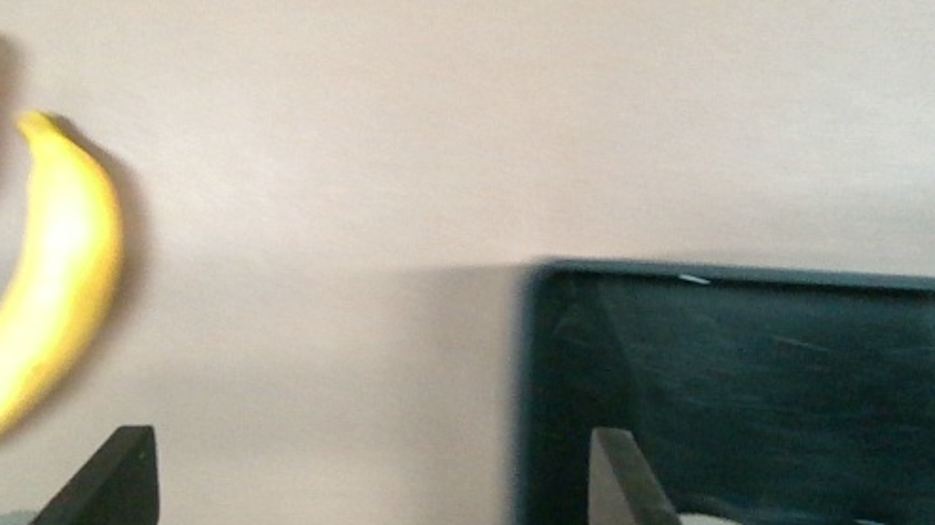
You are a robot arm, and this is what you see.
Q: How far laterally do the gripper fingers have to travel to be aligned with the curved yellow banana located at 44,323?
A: left by 16.9 cm
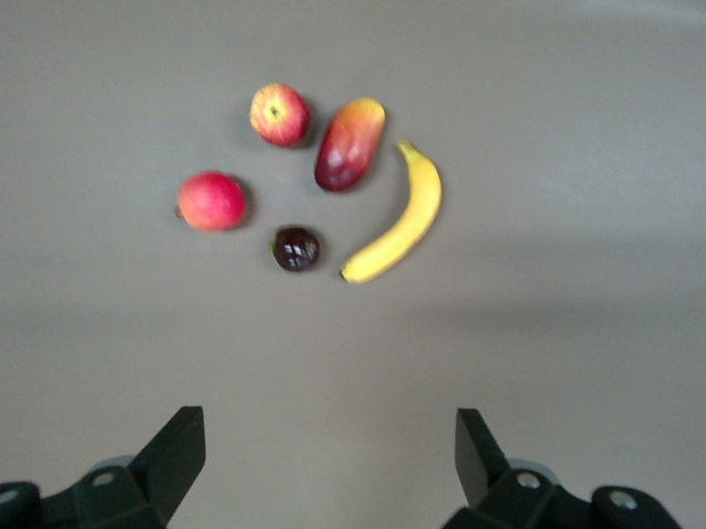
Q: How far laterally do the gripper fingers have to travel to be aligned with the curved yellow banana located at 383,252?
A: right by 4.3 cm
